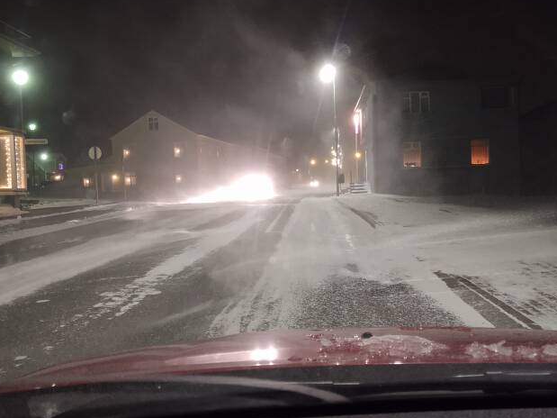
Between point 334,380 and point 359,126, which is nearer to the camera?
point 334,380

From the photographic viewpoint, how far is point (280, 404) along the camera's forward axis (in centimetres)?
196

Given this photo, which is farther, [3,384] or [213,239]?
[213,239]

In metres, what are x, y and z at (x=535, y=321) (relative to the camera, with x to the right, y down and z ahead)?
(2.58, 1.12, 5.09)

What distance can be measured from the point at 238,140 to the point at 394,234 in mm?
64851

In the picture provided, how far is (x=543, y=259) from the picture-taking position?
859 cm

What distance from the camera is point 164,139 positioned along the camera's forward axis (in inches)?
2193

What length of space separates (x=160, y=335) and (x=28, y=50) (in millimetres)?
24449

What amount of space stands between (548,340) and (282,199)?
30.5 m

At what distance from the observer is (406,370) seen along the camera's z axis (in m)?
2.17

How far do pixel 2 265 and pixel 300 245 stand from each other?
232 inches

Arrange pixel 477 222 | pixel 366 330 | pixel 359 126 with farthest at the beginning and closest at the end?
pixel 359 126, pixel 477 222, pixel 366 330

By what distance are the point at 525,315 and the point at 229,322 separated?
122 inches

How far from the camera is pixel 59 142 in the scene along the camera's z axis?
71021 millimetres

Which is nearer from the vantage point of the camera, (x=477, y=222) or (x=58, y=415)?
(x=58, y=415)

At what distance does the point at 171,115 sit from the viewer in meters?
56.7

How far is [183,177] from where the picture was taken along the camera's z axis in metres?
55.6

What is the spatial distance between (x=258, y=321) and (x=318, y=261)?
153 inches

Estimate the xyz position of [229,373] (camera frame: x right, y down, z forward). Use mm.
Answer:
(-208, 700, 2169)

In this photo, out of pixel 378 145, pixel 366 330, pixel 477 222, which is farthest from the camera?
pixel 378 145

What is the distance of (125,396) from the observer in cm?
204

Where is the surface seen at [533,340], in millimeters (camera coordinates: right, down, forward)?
(1371, 703, 2742)

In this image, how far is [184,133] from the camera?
181ft
